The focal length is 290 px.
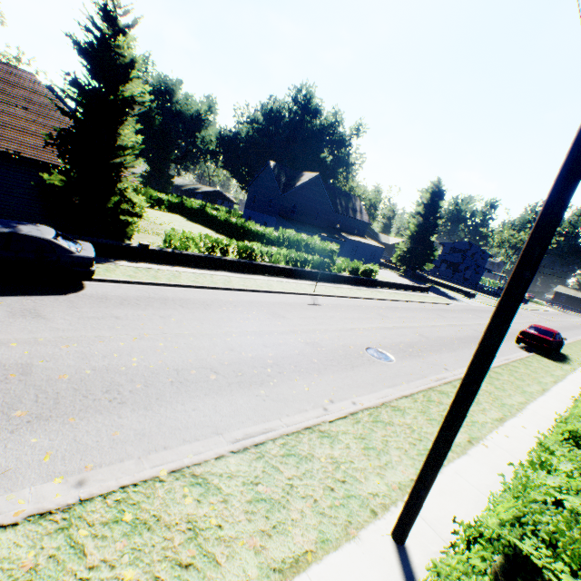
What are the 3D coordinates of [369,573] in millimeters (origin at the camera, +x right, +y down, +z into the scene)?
(1002, 3609, 3707)

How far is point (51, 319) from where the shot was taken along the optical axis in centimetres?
750

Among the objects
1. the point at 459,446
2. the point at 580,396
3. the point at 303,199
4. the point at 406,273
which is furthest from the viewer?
the point at 406,273

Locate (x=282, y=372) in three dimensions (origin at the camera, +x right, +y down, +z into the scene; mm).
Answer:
(-214, 2280, 8062)

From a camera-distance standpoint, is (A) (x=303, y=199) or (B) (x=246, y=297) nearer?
(B) (x=246, y=297)

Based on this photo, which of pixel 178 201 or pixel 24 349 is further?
pixel 178 201

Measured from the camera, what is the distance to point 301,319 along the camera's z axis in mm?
12875

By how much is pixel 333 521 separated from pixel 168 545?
7.38 ft

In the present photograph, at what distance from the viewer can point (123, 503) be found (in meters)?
3.71

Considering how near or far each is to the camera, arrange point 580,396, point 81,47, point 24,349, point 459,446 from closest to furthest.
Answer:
point 24,349 < point 459,446 < point 580,396 < point 81,47

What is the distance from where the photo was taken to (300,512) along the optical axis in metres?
4.23

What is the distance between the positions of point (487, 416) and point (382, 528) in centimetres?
621

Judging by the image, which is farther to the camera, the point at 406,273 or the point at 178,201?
the point at 406,273

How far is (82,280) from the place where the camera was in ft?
34.3

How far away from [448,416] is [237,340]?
657 centimetres

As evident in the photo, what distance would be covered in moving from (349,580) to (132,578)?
2.51m

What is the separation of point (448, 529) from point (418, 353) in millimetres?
8672

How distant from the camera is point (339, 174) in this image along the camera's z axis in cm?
6216

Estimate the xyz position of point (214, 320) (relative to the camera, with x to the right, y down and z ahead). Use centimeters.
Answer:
(-265, 106, 1016)

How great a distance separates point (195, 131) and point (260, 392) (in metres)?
75.6

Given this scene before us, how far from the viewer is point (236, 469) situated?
462 centimetres

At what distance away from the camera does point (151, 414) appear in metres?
5.38

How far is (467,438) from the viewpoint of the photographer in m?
7.20
